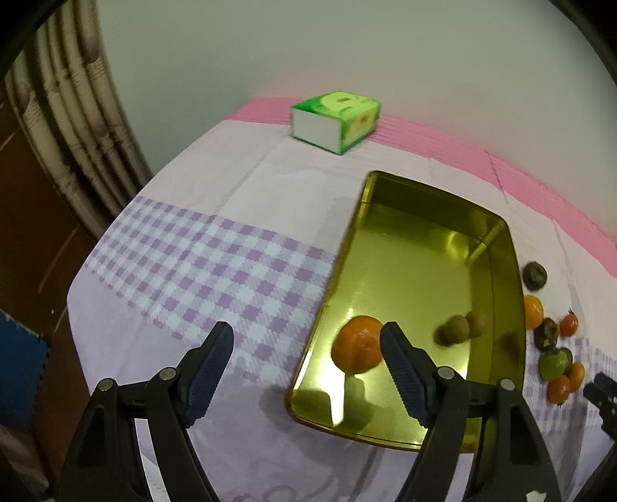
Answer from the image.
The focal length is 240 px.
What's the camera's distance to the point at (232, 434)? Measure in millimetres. The camera is 144 mm from the point at (232, 434).
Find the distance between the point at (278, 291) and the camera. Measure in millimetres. The point at (278, 291) sits about 211 mm away.
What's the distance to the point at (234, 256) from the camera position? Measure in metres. Depth: 0.23 m.
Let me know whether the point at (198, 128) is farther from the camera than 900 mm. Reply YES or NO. NO.
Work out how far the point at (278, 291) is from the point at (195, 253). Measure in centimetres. The distance is about 10 cm.
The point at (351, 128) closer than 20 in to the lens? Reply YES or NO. YES.
